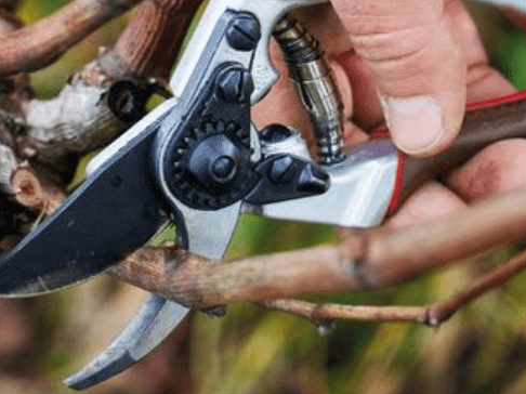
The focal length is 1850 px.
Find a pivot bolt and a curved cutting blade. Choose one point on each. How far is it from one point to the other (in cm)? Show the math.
Pivot bolt: pixel (217, 162), depth ≈ 37.8 cm
Curved cutting blade: pixel (87, 225), depth ≈ 37.0 cm
Offset across the image ≈ 2.9 cm
Depth offset = 37.8 − 37.0 = 0.8 cm
Straight-line distance = √(offset across the image² + depth offset²) = √(2.9² + 0.8²) = 3.0 cm
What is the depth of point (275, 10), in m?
0.389
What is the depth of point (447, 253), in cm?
29.0
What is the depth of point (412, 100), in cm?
41.0
